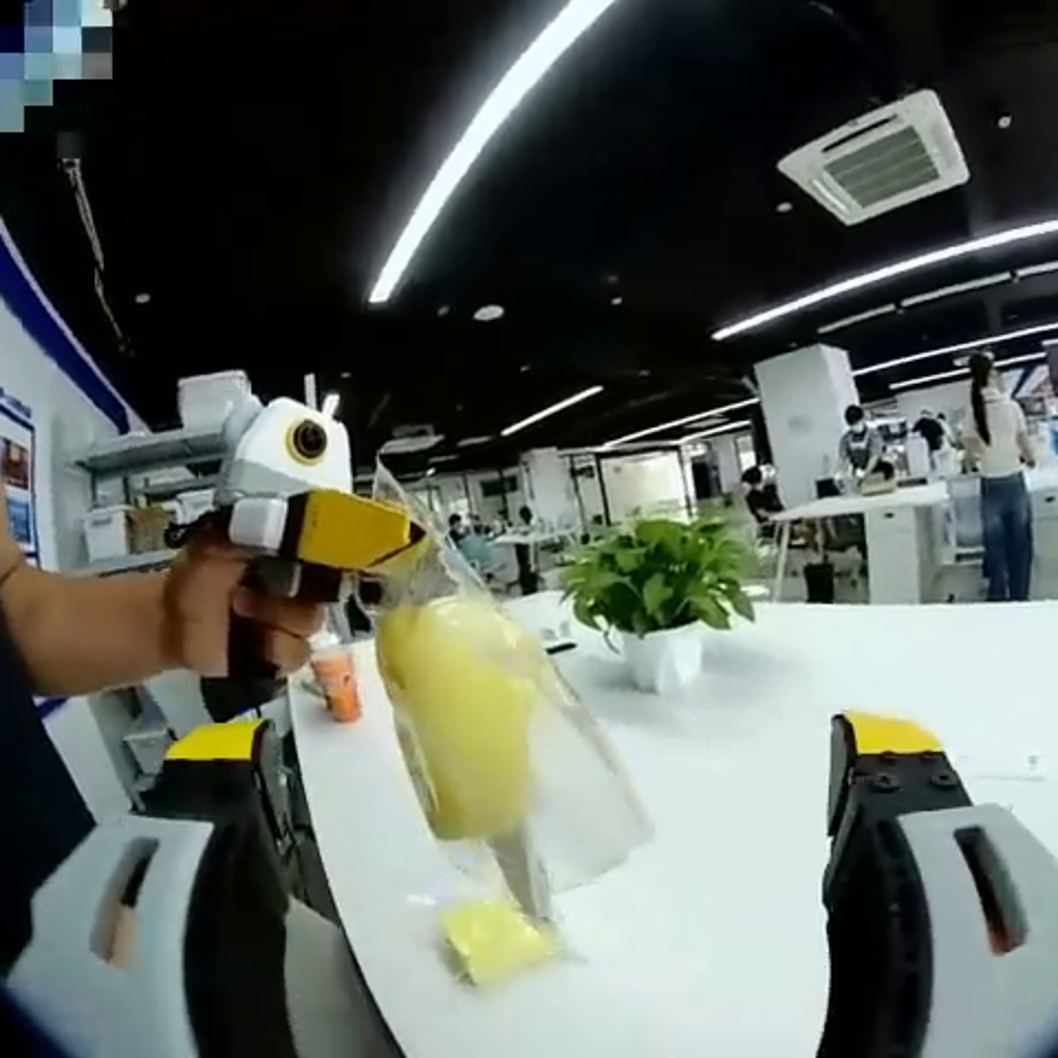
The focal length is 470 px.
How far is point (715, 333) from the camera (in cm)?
397.3
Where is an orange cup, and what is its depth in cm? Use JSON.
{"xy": [336, 684], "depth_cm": 86.7}
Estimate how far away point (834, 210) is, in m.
1.711
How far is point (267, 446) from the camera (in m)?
0.213
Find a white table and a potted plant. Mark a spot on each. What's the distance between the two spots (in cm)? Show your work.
White table: pixel (772, 882), depth ≈ 29.1 cm
Potted plant: pixel (657, 591), depth ≈ 69.6 cm
Difference in the image plane ≈ 22.5 cm
Depth difference = 69.6 − 29.1 = 40.5 cm
Total distance = √(difference in the image plane² + depth difference²) = √(22.5² + 40.5²) = 46.3 cm
